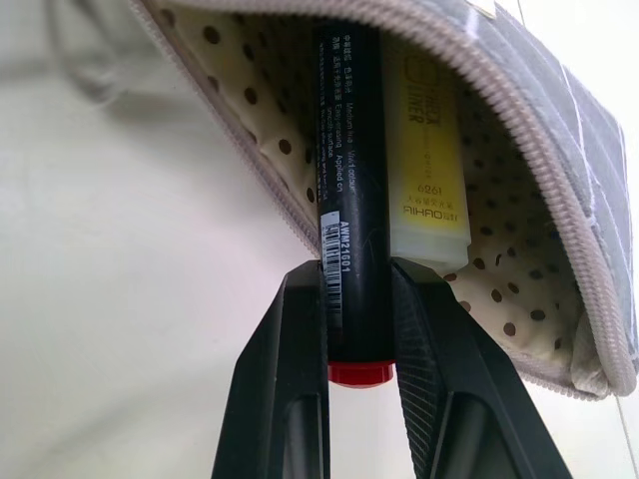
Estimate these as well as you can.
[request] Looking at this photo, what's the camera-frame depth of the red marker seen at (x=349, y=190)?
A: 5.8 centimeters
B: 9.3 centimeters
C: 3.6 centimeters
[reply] B
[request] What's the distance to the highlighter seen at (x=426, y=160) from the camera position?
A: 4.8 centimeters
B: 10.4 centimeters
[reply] B
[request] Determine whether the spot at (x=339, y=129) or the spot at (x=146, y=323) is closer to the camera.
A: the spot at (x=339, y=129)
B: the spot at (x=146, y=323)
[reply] A
